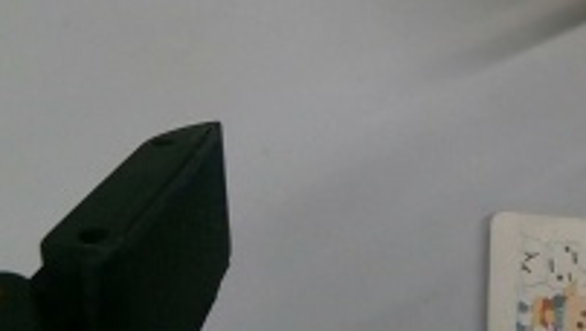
The point at (311, 68) has a depth from the camera of 249 mm.
The picture puts the point at (91, 135) at a depth of 246 mm.
Given the point at (265, 129) and the point at (523, 280), the farther one from the lens is the point at (265, 129).
Seen from the camera, the point at (192, 91) lies at a depth of 251 mm.
The range from the camera to the point at (123, 105) is 251 mm.
Along the camera's viewing axis, the point at (36, 265) is 224 mm out.
